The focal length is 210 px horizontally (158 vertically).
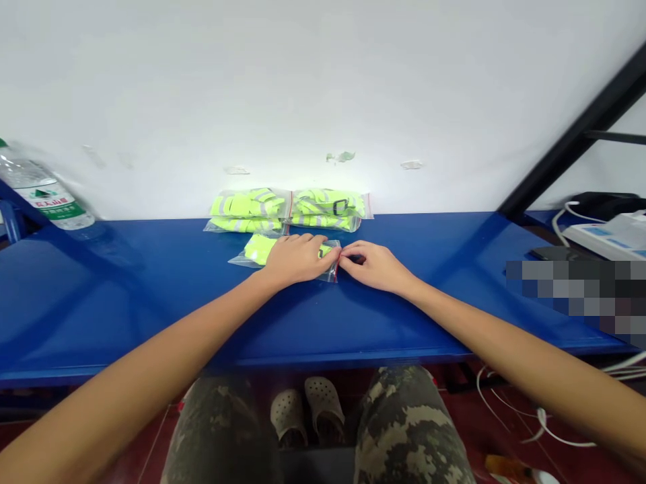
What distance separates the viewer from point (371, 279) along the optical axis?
29.0cm

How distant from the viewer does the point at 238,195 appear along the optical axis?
1.403 feet

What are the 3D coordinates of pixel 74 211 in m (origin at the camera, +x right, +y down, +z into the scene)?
(-0.536, -0.086, 0.419)

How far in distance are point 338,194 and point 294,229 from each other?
0.454 ft

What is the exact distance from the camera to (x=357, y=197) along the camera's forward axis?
476mm

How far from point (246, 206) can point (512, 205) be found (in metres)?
0.634

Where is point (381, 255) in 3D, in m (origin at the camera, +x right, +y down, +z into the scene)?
(0.081, 0.024, 0.300)

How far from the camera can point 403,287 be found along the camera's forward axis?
27.6 centimetres

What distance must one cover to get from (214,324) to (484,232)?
72.1 centimetres

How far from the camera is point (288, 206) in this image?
0.429 m

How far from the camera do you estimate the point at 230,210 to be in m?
0.401

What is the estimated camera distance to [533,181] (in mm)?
513

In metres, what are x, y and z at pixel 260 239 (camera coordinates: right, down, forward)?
(-0.113, -0.005, 0.373)

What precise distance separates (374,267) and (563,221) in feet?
2.037

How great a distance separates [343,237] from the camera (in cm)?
48.6

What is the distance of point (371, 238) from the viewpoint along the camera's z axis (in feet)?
1.900
